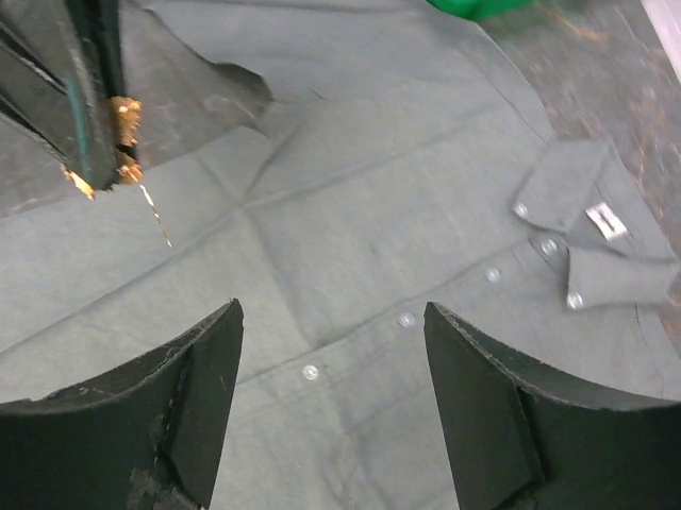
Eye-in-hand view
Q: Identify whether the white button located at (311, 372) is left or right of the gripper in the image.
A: left
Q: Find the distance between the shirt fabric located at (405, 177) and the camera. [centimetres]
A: 36.4
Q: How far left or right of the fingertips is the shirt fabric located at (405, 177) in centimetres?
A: 6.2 to the right
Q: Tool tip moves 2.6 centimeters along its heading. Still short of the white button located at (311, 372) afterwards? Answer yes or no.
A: yes
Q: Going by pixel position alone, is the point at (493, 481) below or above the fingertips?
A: below
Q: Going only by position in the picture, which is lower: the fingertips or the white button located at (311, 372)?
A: the white button located at (311, 372)
